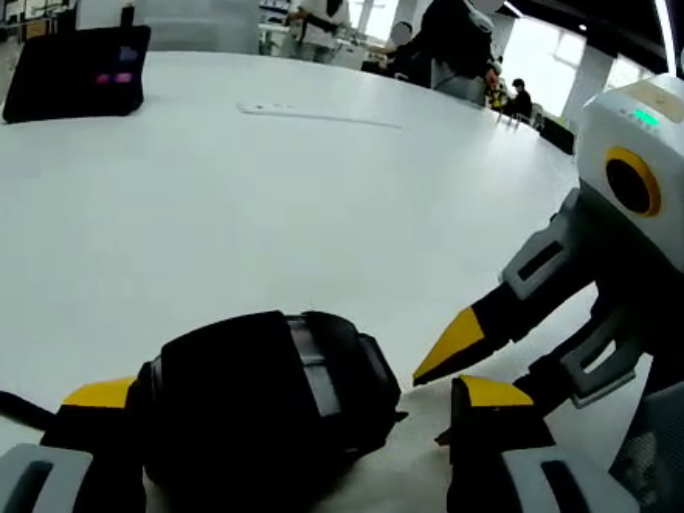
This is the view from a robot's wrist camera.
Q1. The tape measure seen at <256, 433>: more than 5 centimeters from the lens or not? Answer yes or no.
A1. Yes.

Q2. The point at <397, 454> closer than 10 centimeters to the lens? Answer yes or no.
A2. No.

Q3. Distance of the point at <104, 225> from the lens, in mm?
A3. About 200 millimeters.

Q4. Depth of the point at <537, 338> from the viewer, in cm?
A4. About 24.6 centimeters.

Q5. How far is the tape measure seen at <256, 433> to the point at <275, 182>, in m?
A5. About 0.278 meters.

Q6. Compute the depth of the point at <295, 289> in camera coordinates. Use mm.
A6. About 218 millimeters.

